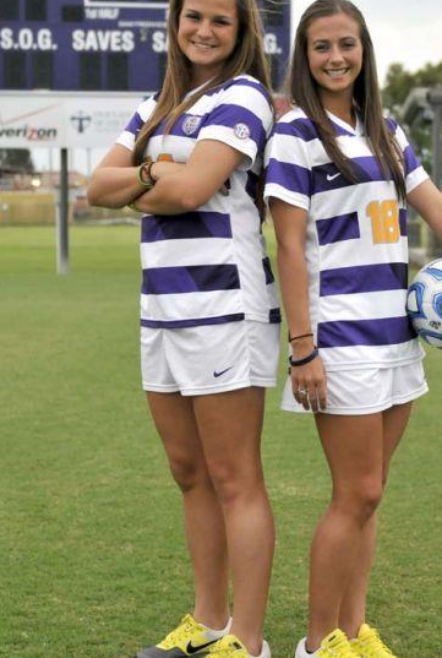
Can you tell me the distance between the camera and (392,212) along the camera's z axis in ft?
8.32

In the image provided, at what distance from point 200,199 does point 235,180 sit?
0.53 feet

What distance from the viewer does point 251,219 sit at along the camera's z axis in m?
2.59

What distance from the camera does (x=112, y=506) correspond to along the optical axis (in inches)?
168

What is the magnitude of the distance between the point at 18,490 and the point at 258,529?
2112 millimetres

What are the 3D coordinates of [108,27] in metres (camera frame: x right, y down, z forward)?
(-1.75, -4.68, 16.27)

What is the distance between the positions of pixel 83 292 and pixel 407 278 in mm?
11601

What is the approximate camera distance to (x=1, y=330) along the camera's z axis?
33.1 ft

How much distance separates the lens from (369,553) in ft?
8.99

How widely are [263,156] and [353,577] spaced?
1.10m

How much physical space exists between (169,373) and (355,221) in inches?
23.9

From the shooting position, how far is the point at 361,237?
2.49 meters

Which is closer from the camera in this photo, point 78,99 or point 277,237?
point 277,237

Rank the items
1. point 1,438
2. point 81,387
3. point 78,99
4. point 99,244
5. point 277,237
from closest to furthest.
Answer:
point 277,237 < point 1,438 < point 81,387 < point 78,99 < point 99,244

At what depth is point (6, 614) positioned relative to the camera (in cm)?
316

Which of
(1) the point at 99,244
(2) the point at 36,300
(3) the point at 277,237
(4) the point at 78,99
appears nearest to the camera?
(3) the point at 277,237

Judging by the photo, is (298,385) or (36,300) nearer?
(298,385)

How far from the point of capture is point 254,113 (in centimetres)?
252

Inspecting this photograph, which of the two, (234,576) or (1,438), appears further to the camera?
(1,438)

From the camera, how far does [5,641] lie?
9.71 ft

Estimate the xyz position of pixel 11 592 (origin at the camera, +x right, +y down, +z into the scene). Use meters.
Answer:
(-0.65, 0.81, 3.34)

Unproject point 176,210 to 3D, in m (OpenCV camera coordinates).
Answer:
(-0.10, -0.28, 2.47)

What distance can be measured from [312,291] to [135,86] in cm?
1475
